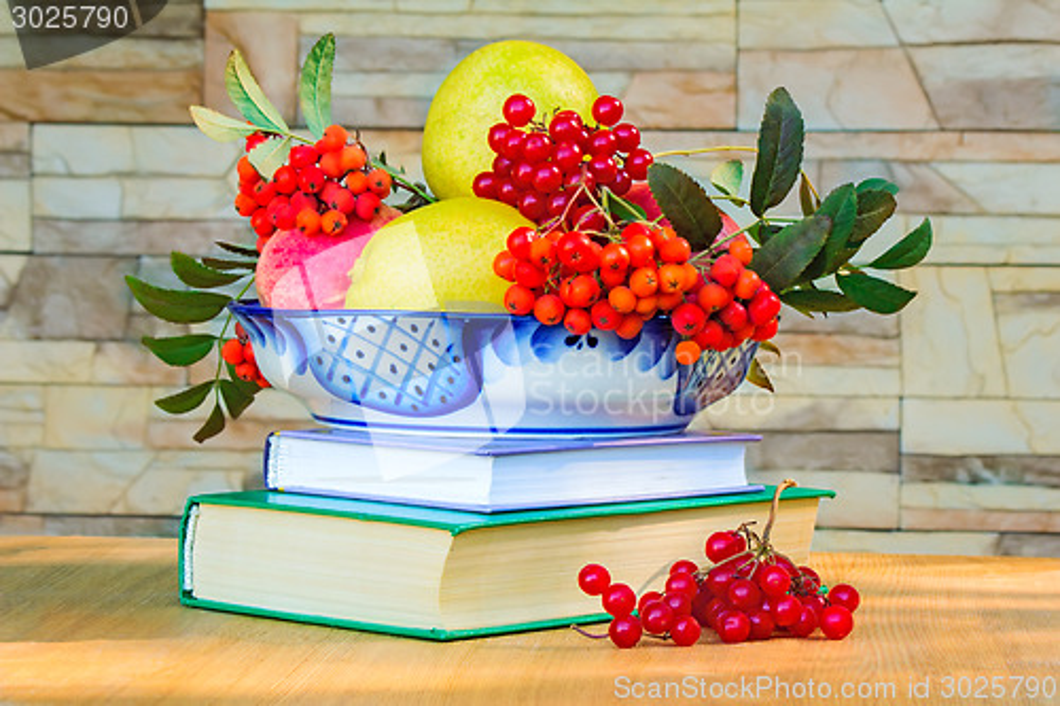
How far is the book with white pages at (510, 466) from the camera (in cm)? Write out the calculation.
Endpoints: (264, 469), (748, 475)
True size ≈ 19.8 cm
Size in pixels = √((748 - 264)² + (475 - 469)²) = 484 px
Focal length ≈ 2780 px
Distance from the camera = focal length · true size / size in pixels = 2780 · 19.8 / 484 = 113.7 cm
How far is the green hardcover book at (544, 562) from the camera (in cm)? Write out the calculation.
Endpoints: (179, 566), (807, 562)
True size ≈ 25.2 cm
Size in pixels = √((807 - 179)² + (566 - 562)²) = 628 px
Distance from the camera = focal length · true size / size in pixels = 2780 · 25.2 / 628 = 111.6 cm
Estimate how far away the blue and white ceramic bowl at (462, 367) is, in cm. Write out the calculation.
Endpoints: (256, 364), (743, 380)
True size ≈ 19.8 cm
Size in pixels = √((743 - 256)² + (380 - 364)²) = 487 px
Distance from the camera = focal length · true size / size in pixels = 2780 · 19.8 / 487 = 113.0 cm
